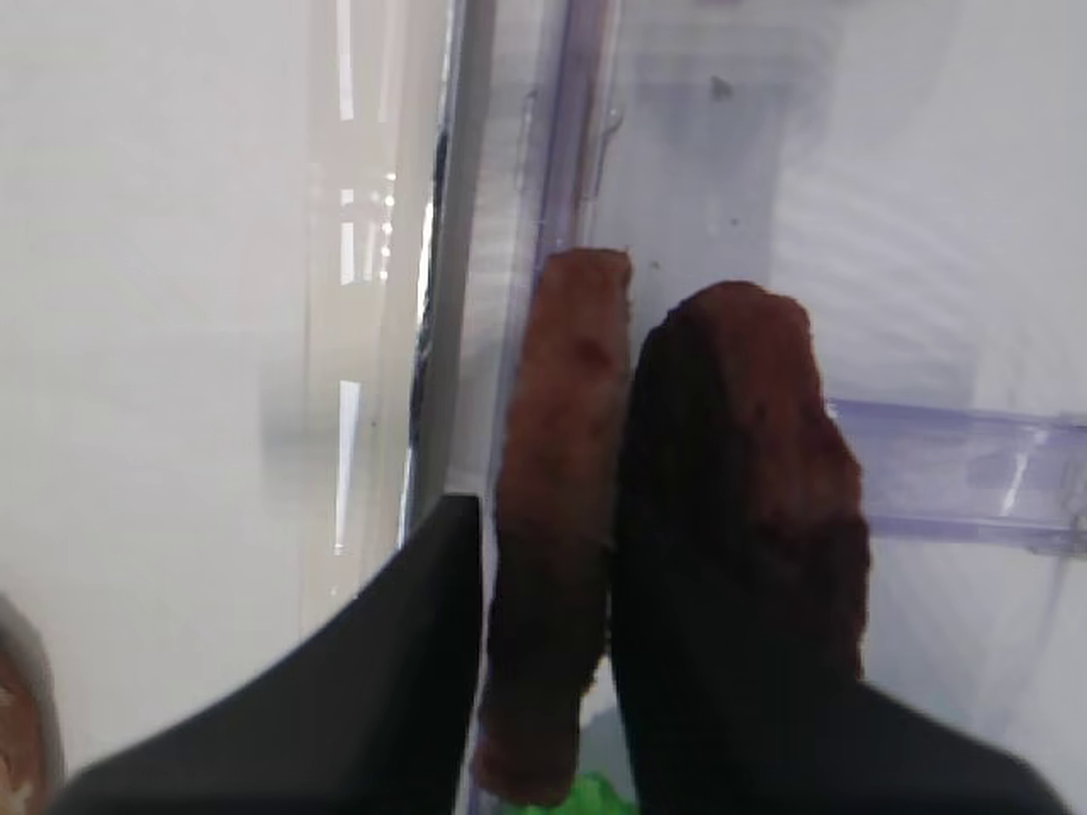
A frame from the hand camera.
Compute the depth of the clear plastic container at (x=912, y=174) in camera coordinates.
The distance from the camera to the clear plastic container at (x=912, y=174) is 19.3 centimeters.
